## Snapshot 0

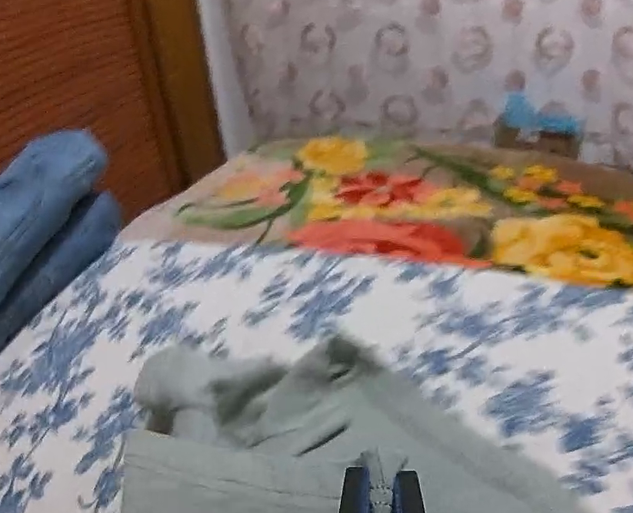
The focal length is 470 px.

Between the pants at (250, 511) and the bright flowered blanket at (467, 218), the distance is 2.9 feet.
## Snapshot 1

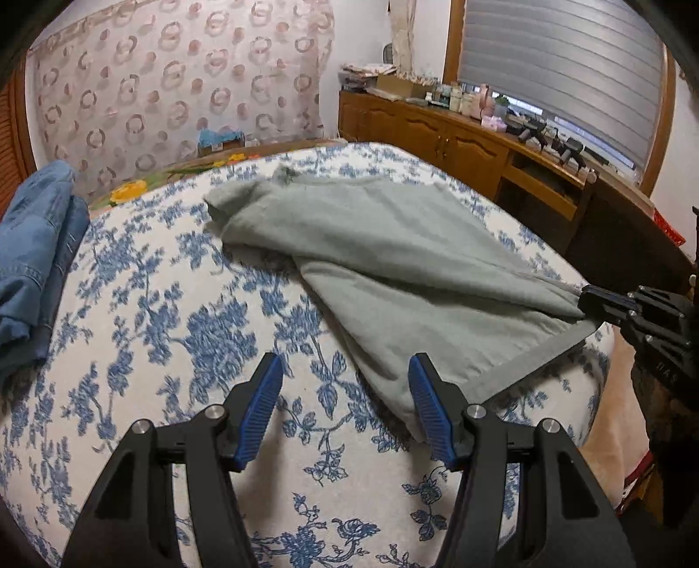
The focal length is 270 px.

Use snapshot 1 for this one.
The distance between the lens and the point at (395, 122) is 4.8 feet.
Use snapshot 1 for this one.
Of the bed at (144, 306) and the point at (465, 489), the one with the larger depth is the bed at (144, 306).
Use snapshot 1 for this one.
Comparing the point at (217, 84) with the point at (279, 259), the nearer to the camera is the point at (279, 259).
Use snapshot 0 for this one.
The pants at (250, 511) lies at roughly 0.5 feet from the camera.
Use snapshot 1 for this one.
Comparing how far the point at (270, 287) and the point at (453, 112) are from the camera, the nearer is the point at (270, 287).
